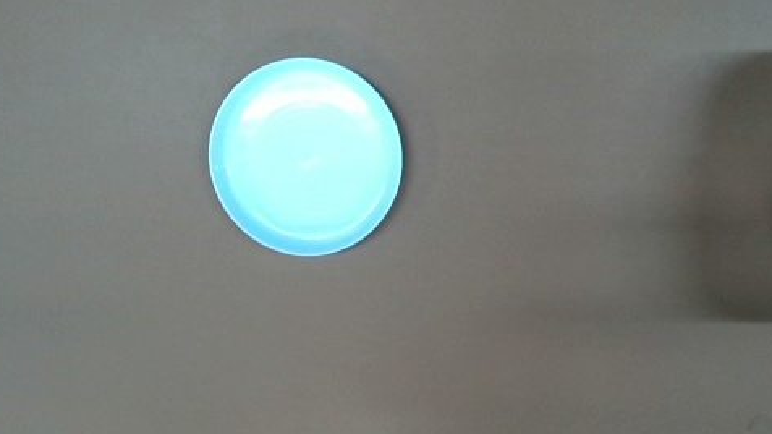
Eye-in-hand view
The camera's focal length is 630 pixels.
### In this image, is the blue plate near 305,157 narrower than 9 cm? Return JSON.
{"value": false}

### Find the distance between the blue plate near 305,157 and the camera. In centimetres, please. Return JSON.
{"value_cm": 60.5}

